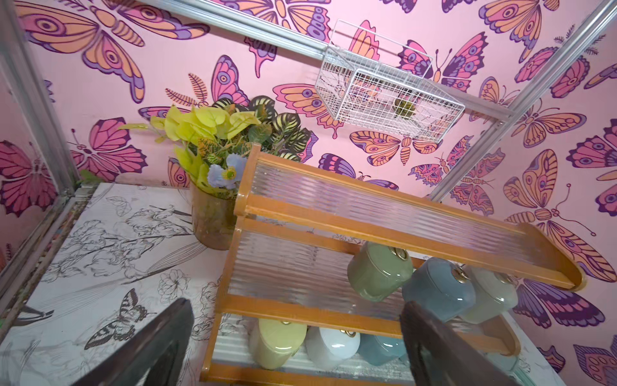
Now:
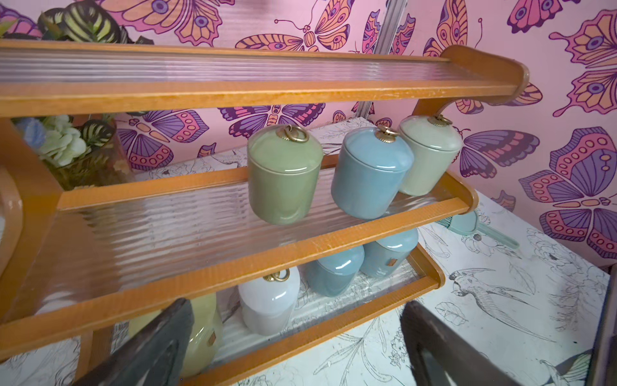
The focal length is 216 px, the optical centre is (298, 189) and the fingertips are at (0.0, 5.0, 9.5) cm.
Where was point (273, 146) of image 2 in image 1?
[383, 252]
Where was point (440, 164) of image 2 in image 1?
[496, 309]
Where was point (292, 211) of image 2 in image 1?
[375, 294]
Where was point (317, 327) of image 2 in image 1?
[353, 382]
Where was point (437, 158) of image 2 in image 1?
[496, 305]
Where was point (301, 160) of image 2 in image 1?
[397, 268]
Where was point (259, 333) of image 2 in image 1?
[314, 363]
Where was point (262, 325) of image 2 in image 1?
[320, 359]
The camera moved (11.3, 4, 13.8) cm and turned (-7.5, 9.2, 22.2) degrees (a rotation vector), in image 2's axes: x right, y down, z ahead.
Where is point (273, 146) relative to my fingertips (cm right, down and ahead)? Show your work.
In image 1: (383, 252)
Lens distortion: small
With the camera's turn undone = (383, 252) rotated by (7.5, -9.2, -22.2) degrees = (355, 193)
Parallax in x = 355 − 273 = 82 px
Pixels from centre = 355 − 298 = 57 px
Depth = (focal length × move right − pixels from centre × move ahead) / parallax = (216 × 11.3 − 57 × 13.8) / 82 = (2440.8 − 786.6) / 82 = 1654.2 / 82 = 20.2 cm
Right of the camera ≈ -2.3 cm
Down from the camera ≈ -3.7 cm
From the fingertips = (right, down, depth) − fingertips = (-2.3, -3.7, 20.2) − (0.0, 5.0, 9.5) = (-2.3, -8.7, 10.7) cm
Is that point where the fingertips would close? no
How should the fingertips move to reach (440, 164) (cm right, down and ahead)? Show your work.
In image 1: (496, 309)
Lens distortion: small, but non-square pixels can throw off triangulation
Estimated depth ≈ 26.5 cm
Right of the camera ≈ 17.5 cm
Down from the camera ≈ -2.9 cm
From the fingertips = (right, down, depth) − fingertips = (17.5, -2.9, 26.5) − (0.0, 5.0, 9.5) = (17.5, -7.9, 17.0) cm
Is that point where the fingertips would close? no
